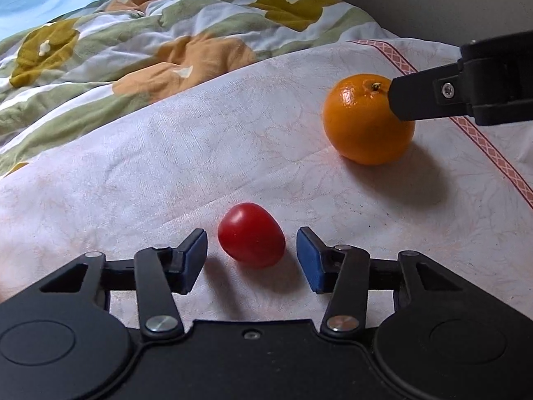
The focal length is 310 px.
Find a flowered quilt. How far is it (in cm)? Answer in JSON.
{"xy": [219, 12], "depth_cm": 65.3}
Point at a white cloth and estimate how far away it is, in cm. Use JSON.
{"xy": [162, 172], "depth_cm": 20.4}
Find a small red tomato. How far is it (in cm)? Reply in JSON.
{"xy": [251, 236], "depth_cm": 14.8}
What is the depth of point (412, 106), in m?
0.109
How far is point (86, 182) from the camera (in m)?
0.203
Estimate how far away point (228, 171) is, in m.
0.201
